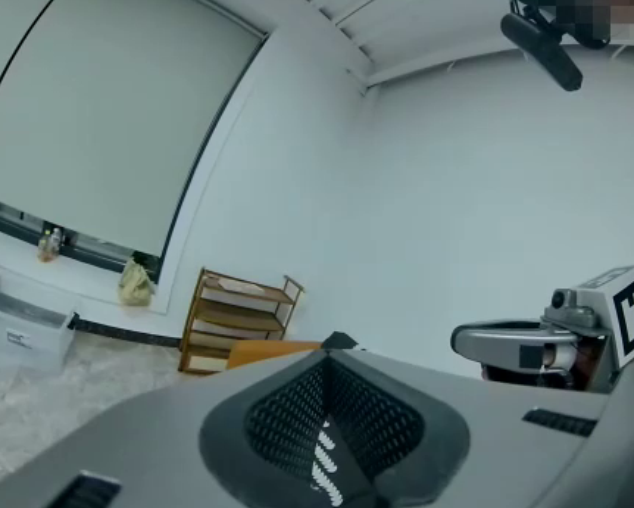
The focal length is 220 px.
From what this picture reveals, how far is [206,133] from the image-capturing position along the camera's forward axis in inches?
54.32

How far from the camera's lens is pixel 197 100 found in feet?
4.176

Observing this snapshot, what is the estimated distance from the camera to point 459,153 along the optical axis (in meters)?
1.086

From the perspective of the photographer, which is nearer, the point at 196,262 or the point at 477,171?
the point at 477,171

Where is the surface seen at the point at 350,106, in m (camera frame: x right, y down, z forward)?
(0.295, -1.342, 1.766)

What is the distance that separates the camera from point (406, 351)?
107.0 centimetres

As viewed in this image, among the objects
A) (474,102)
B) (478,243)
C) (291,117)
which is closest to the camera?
(478,243)

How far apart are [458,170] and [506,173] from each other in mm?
275

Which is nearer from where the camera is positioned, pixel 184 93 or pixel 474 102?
pixel 474 102

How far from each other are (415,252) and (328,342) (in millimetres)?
776

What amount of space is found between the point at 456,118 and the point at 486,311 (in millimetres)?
1194

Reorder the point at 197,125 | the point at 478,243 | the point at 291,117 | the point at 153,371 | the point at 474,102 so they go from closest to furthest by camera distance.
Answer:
the point at 478,243 < the point at 474,102 < the point at 153,371 < the point at 197,125 < the point at 291,117

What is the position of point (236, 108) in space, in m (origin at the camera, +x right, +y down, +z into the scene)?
(-0.569, -0.990, 1.310)

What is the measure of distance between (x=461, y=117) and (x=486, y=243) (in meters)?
0.870

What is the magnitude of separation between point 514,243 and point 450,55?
1395 mm

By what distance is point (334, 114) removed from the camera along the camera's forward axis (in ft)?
5.582

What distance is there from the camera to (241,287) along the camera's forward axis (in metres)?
1.403

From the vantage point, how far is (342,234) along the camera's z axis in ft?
5.483

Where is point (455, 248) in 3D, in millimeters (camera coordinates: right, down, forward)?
(704, -24, 1012)

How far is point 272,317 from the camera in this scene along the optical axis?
1.783 metres

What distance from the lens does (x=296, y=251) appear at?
1854 mm

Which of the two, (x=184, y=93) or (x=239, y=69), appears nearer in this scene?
(x=184, y=93)

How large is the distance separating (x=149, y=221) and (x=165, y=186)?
0.270 m
